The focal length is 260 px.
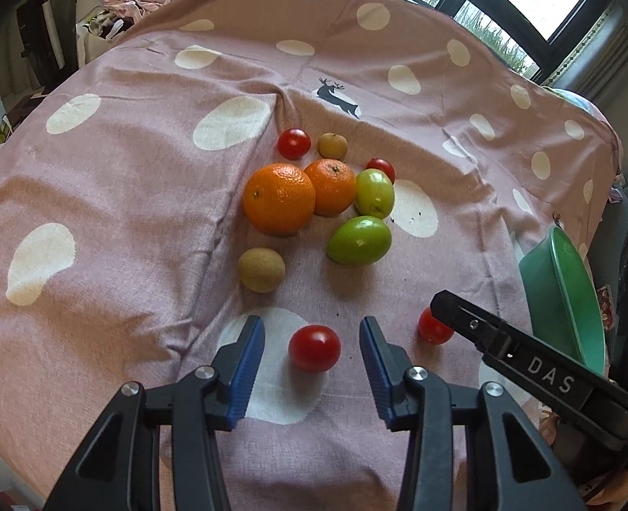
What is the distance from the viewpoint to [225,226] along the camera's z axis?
0.463 ft

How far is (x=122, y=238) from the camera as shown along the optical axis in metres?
0.131

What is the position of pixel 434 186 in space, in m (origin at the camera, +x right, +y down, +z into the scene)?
(0.131, -0.076, 0.257)

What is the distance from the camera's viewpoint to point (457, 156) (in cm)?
29.0

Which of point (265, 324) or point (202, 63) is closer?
point (265, 324)

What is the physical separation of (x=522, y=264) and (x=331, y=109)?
262mm

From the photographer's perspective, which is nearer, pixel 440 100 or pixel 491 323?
pixel 491 323

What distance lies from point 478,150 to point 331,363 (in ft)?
1.480

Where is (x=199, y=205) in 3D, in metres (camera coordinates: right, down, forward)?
(-0.064, -0.028, 0.134)

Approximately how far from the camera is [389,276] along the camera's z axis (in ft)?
0.618

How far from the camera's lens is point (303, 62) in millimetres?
318

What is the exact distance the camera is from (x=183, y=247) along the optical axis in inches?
4.71

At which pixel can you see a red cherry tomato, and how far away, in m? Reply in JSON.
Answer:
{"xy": [314, 348], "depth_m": 0.121}

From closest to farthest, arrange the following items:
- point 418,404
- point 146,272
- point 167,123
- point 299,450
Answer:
point 418,404 → point 299,450 → point 146,272 → point 167,123

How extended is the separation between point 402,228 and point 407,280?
0.166 ft

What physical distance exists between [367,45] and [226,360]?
1.708 ft

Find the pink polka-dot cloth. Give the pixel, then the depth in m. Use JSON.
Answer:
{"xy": [124, 183], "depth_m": 0.147}

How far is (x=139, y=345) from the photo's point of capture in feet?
0.301

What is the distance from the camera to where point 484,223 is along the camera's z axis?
0.237 meters
